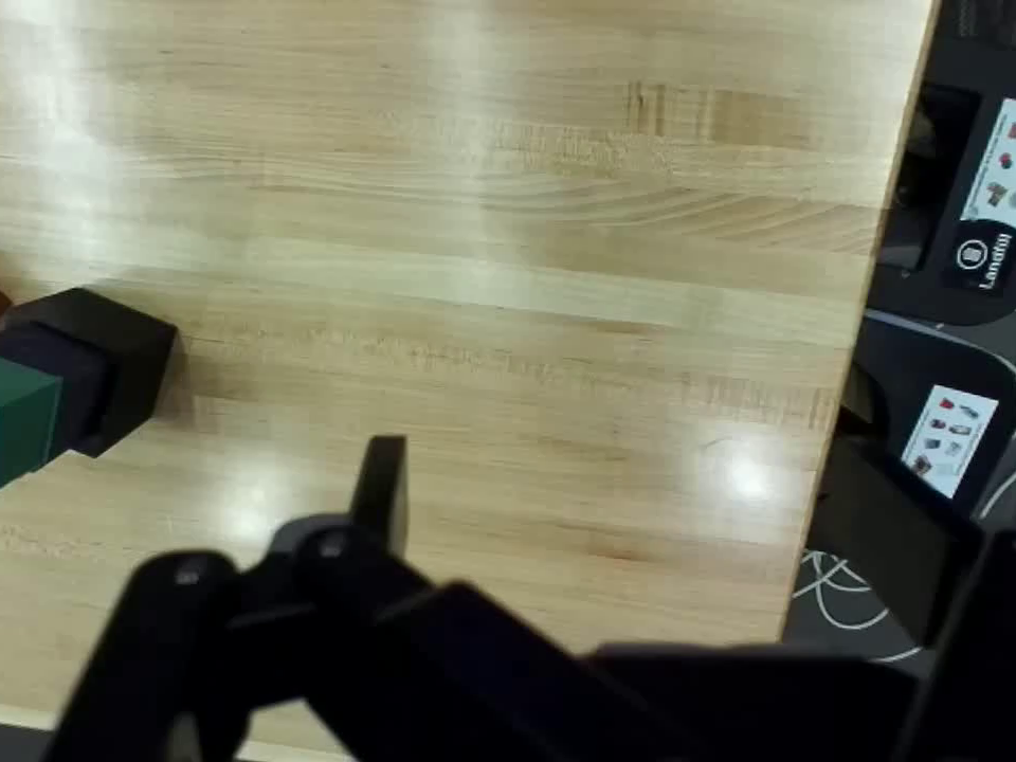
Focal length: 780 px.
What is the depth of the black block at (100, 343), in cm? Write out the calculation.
Physical size ~ 8.8 cm
Edge pixels: (71, 289), (142, 421)
Apparent size = sqrt((142 - 71)**2 + (421 - 289)**2) = 150 px
Depth = focal length * physical size / apparent size = 780 * 8.8 / 150 = 45.8 cm
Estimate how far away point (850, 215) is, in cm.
42.3
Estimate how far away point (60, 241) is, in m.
0.472
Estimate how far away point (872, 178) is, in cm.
41.6
